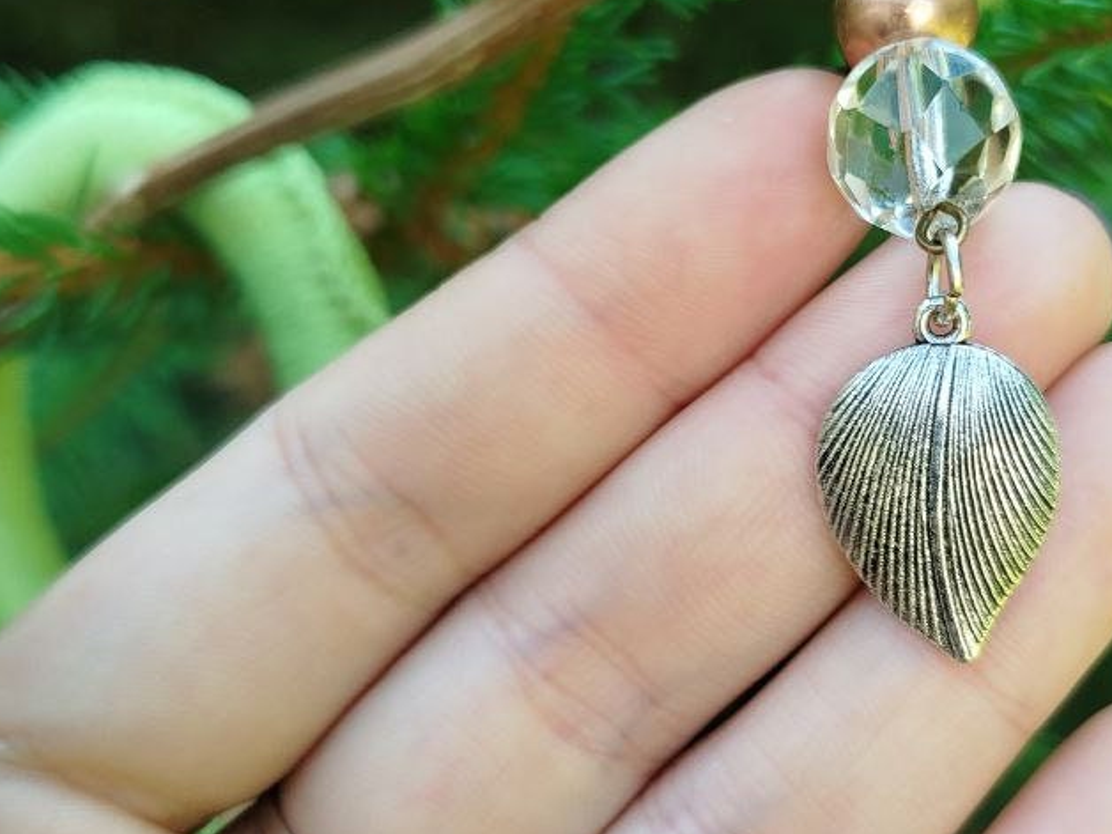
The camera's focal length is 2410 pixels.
Depth estimate for the clear faceted bead at column 923, row 131, please. Use centimetres. No need to be exact. Tell me briefly. 16 cm from the camera.
Estimate the true distance between the clear faceted bead at column 923, row 131 and the hanging jewelry at column 935, row 395. Use centimetres. No need to be exact. Answer in a sentence. I get 2 cm.
Would the metal leaf charm go between two walls 3 cm apart? Yep
